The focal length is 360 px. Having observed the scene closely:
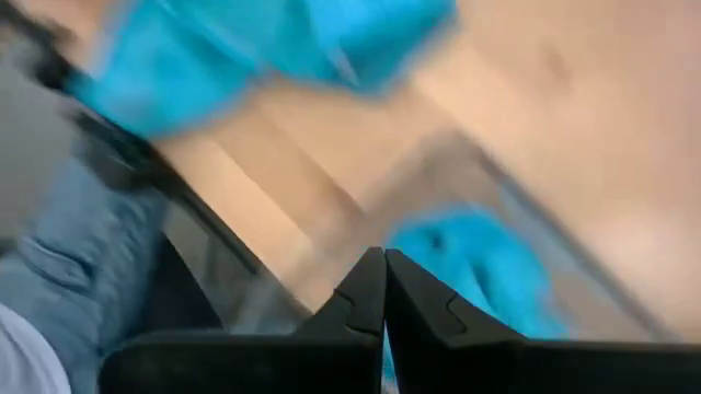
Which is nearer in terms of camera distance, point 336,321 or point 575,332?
point 336,321

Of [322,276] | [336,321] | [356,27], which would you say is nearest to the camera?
[336,321]

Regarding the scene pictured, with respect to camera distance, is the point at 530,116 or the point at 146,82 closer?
the point at 530,116

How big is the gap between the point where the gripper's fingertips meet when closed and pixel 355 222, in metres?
0.164

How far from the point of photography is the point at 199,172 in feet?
0.985

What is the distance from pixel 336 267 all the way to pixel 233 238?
91 millimetres

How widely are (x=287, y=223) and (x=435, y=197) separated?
0.117 m

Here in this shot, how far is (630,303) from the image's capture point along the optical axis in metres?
0.234

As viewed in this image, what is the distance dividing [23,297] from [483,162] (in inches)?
28.14

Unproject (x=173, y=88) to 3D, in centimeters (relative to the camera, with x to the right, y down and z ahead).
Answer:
(-14.2, -8.8, 27.9)

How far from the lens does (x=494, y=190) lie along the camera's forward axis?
24.9cm

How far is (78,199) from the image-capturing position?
1.861ft

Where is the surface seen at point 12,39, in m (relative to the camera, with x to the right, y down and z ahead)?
(-0.325, -0.152, 0.337)

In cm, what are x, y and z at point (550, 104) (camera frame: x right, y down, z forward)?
(13.3, -6.4, 23.8)

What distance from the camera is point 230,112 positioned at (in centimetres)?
29.1

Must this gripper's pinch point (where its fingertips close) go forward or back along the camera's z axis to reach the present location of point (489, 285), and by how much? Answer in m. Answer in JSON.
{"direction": "forward", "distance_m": 0.131}

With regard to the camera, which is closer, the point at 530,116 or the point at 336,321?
the point at 336,321

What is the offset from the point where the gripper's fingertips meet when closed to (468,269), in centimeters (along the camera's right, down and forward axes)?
(6.9, 3.0, 13.4)

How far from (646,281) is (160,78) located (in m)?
0.379

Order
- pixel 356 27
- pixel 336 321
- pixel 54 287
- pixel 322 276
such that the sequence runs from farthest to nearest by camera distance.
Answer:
pixel 54 287 → pixel 322 276 → pixel 356 27 → pixel 336 321

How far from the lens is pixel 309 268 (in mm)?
283

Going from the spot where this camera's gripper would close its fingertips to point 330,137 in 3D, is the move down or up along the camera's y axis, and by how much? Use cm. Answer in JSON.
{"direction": "up", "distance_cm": 6.6}

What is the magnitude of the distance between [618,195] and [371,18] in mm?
199

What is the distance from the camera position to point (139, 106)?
285mm

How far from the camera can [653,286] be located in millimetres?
231

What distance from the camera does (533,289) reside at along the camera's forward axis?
0.240 metres

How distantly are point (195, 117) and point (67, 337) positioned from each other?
54.7 centimetres
